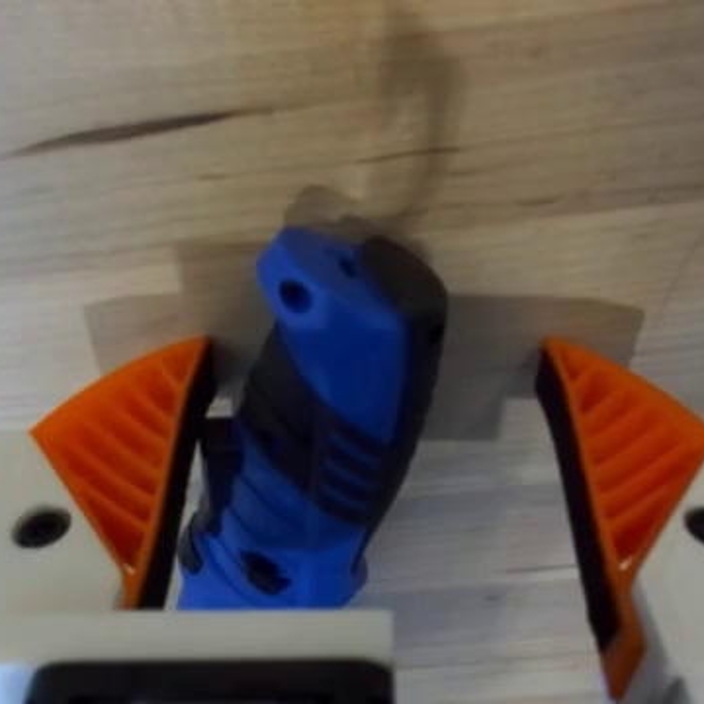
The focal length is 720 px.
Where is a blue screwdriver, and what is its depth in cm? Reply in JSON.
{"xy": [319, 423], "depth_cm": 16.3}
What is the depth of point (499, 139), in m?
0.17
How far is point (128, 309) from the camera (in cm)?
18.9
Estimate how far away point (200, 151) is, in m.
0.17
